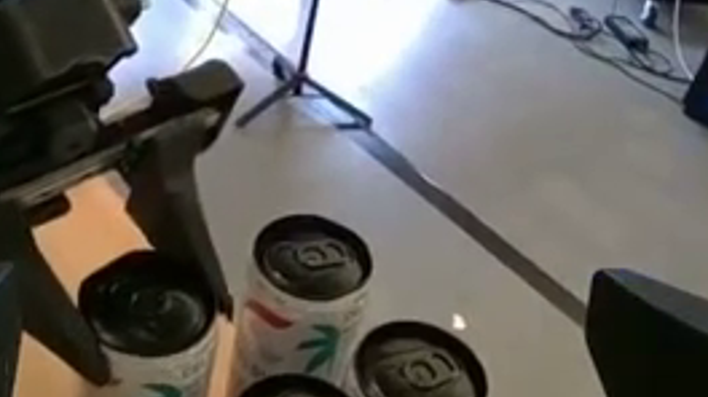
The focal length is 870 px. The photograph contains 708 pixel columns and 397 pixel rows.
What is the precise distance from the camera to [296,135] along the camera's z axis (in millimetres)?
2453

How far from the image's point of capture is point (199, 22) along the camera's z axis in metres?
2.81

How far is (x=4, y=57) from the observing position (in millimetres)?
299

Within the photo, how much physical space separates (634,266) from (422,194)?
0.56 meters

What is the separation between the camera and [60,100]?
331 mm

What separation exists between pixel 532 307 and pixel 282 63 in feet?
3.62

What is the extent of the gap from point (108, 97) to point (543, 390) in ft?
5.61

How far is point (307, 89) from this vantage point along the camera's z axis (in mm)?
2630

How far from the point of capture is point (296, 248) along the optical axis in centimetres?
39.7

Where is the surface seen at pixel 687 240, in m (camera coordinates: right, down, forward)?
(0.876, 0.105, 2.444)

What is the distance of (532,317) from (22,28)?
189.9 centimetres

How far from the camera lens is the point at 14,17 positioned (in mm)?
292

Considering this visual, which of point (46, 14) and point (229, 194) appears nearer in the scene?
point (46, 14)

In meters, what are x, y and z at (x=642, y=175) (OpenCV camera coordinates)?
(0.824, -0.072, 2.642)

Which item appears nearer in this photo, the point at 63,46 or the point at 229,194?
the point at 63,46

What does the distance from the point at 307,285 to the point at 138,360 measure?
9.1cm

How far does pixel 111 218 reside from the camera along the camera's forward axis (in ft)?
1.99

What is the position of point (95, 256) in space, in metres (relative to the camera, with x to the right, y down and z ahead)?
(-0.177, 0.039, 0.576)

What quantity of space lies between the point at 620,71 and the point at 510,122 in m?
0.63

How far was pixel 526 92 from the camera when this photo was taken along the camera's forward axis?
2888mm
